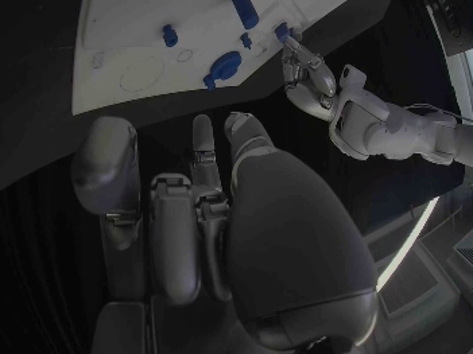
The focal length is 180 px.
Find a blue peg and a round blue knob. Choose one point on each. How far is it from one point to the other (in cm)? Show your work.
Blue peg: at (243, 3), depth ≈ 14.1 cm
Round blue knob: at (224, 67), depth ≈ 29.7 cm
Gap across the image ≈ 3.8 cm
Depth gap = 29.7 − 14.1 = 15.6 cm
Total distance = √(gap across the image² + depth gap²) = √(3.8² + 15.6²) = 16.1 cm
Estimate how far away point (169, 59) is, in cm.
21.0
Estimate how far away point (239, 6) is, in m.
0.142
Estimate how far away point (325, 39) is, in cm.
46.7
